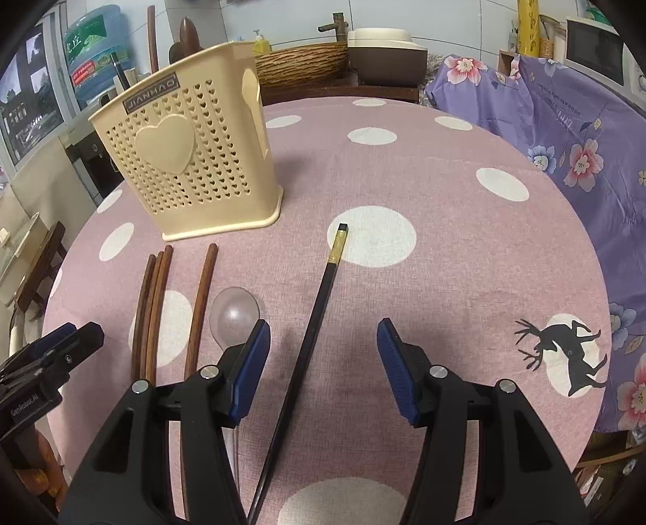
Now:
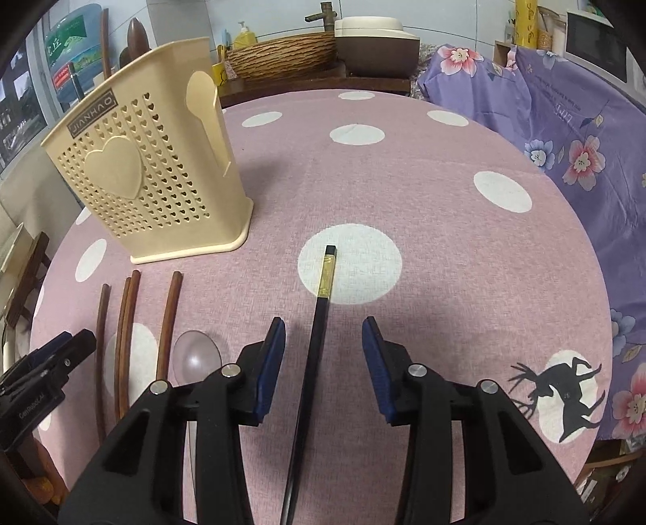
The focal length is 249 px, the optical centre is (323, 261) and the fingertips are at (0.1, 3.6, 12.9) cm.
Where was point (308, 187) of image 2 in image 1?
[331, 178]
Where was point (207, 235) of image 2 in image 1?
[243, 212]
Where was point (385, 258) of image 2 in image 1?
[402, 232]
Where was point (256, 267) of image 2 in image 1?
[289, 239]
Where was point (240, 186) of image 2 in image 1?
[273, 174]
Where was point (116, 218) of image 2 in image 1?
[156, 193]
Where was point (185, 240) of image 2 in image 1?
[221, 217]
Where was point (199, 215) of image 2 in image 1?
[240, 192]
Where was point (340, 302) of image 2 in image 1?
[365, 265]
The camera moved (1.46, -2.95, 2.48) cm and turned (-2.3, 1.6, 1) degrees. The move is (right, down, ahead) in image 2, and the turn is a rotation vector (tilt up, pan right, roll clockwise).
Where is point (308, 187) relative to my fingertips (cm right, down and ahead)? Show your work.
Match in image 1: (331, 178)
Lens distortion: too large to triangulate
Estimated depth: about 22.5 cm
Right of the camera: about -1.5 cm
Down from the camera: about -6.8 cm
Offset = (right, down, depth) - fingertips = (-1.5, -6.8, 22.5) - (0.1, 3.6, 12.9) = (-1.6, -10.4, 9.6) cm
Would closing now pinch that exact spot? no
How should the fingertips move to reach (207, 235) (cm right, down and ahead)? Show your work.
Match in image 1: (243, 212)
Lens distortion: small
With the camera's turn undone = (243, 212) rotated by (2.3, -1.6, -1) degrees = (234, 203)
Shift in y = 203 - 235 = -32 px
Pixels from centre = 203 - 261 = -58 px
Depth = (focal length * move down - pixels from centre * move ahead) / shift = (249 * (-2.95) - (-58) * 2.48) / (-32) = (-734.55 - (-143.84)) / (-32) = -590.71 / (-32) = 18.5 cm
Right of the camera: about -9.4 cm
Down from the camera: about -2.1 cm
Offset = (right, down, depth) - fingertips = (-9.4, -2.1, 18.5) - (0.1, 3.6, 12.9) = (-9.5, -5.7, 5.6) cm
Would closing now pinch that exact spot? no
